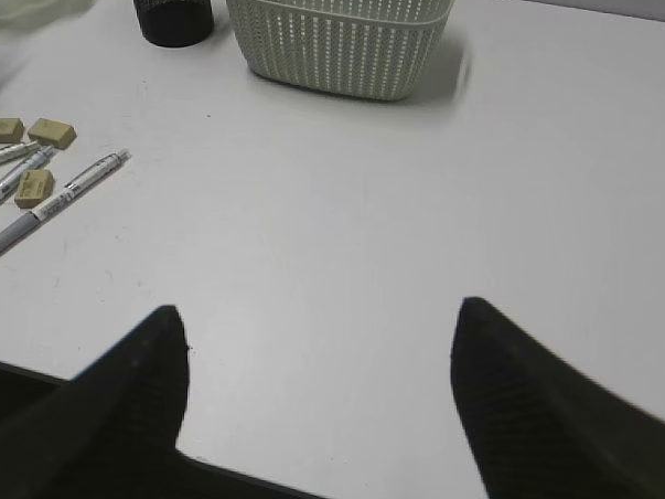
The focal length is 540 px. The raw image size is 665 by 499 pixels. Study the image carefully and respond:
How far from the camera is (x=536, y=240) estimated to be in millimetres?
415

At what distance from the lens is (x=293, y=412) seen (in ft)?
1.10

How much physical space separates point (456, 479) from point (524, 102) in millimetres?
351

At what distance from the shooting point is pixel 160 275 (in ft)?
1.28

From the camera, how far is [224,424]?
1.085ft

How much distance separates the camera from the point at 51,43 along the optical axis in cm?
55.5

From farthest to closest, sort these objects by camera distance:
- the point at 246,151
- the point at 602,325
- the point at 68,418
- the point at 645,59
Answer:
1. the point at 645,59
2. the point at 246,151
3. the point at 602,325
4. the point at 68,418

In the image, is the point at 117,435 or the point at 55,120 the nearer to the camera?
the point at 117,435

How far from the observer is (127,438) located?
0.09 meters

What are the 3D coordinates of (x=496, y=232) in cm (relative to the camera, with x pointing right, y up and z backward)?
(12.6, 1.3, -41.8)

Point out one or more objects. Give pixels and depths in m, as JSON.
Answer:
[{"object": "basket", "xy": [336, 38], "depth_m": 0.453}, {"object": "erasers", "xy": [0, 129], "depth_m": 0.461}]

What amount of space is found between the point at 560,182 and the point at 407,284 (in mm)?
168

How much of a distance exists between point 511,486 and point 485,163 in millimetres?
396

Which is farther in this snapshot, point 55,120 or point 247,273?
point 55,120

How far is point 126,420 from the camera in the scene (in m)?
0.09

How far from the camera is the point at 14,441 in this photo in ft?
0.23

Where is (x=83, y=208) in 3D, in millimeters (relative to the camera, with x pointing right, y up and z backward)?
(-197, 33, -427)

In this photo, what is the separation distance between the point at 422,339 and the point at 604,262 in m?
0.15
